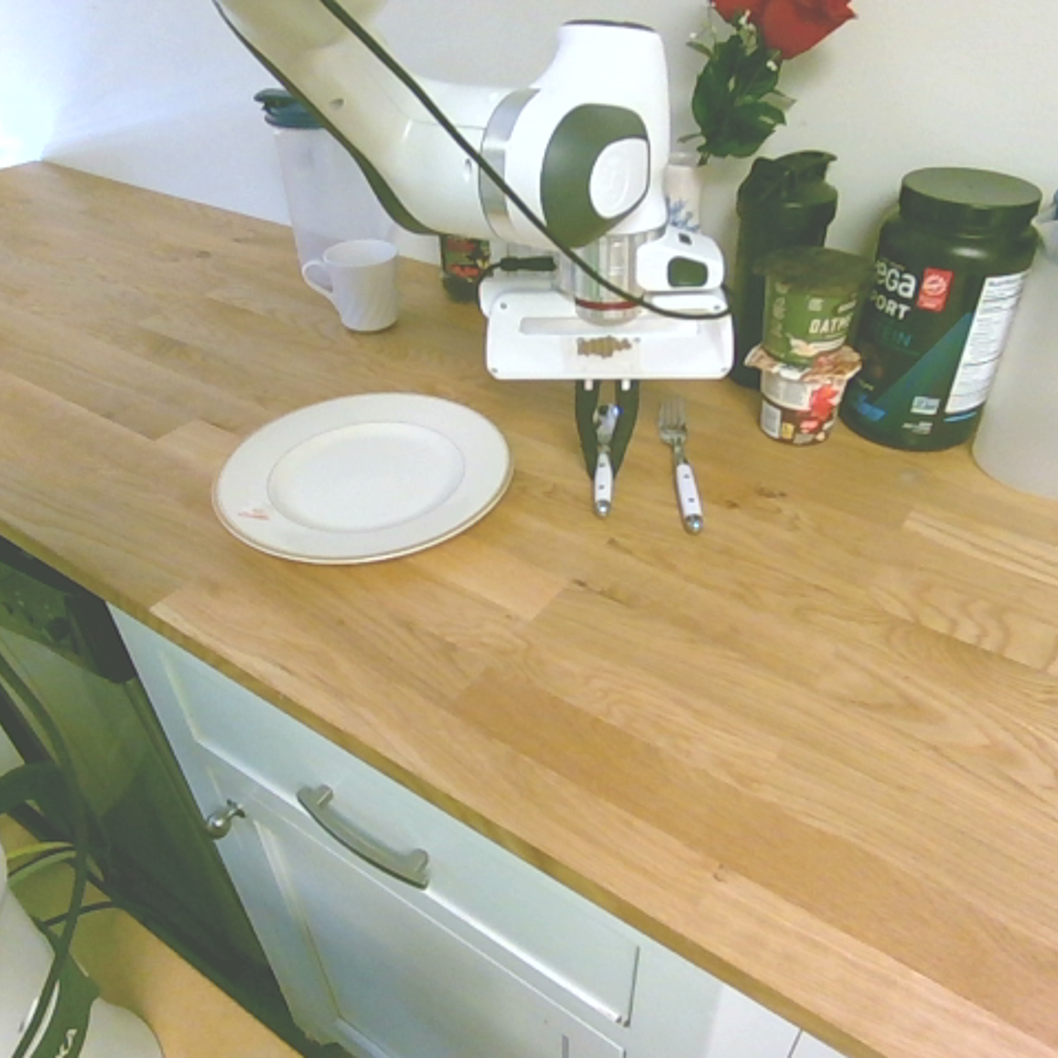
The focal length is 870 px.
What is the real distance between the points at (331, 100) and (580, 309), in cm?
23.8
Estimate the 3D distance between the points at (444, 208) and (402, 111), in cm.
6.2
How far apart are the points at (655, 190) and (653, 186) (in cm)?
0.5
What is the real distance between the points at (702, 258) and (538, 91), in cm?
17.5
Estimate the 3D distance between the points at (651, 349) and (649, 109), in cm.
17.6
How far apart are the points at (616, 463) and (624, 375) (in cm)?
8.6
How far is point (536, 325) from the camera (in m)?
0.682
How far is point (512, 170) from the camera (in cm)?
51.5
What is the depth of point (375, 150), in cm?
54.3
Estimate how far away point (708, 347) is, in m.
0.677
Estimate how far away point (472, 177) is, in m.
0.532
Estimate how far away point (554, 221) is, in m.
0.524
